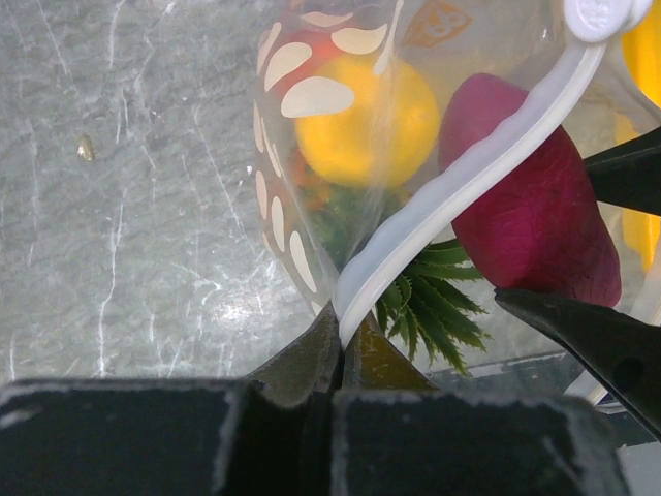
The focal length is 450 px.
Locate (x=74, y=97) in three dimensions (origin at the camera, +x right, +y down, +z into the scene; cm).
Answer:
(-19.6, -11.6, 36.1)

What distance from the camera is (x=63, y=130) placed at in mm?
369

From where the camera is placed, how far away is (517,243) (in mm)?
139

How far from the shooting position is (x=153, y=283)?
15.71 inches

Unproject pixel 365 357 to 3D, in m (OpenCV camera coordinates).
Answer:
(0.007, 0.023, 0.092)

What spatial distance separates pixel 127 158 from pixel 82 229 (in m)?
0.074

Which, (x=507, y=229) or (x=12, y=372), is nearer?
(x=507, y=229)

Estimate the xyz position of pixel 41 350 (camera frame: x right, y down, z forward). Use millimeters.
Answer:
(-259, 93, 423)

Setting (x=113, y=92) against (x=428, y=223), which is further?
(x=113, y=92)

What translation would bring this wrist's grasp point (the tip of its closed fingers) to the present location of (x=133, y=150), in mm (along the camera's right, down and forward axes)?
(-163, -96, 220)

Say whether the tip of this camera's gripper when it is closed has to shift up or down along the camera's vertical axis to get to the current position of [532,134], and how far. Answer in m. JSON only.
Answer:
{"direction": "up", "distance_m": 0.044}

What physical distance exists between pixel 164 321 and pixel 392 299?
0.885 feet

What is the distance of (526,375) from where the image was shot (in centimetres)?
40.2

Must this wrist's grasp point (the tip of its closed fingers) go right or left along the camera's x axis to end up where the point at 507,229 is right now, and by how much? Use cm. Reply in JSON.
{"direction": "right", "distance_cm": 5.0}

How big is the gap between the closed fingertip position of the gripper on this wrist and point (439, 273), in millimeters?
80

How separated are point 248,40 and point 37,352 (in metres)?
0.333

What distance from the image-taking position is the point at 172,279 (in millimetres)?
397

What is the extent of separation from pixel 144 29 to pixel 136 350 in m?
0.269

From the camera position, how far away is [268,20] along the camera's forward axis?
1.105 feet

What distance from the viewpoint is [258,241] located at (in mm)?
384

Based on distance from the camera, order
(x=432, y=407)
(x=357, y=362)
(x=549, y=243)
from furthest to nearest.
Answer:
(x=549, y=243) → (x=357, y=362) → (x=432, y=407)

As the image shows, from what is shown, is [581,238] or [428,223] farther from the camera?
[581,238]

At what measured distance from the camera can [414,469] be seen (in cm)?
3.0

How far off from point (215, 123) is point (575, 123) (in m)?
0.288

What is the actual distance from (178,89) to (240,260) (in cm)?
14.4

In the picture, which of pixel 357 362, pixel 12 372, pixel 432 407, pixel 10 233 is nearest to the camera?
pixel 432 407

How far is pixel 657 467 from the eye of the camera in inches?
16.48
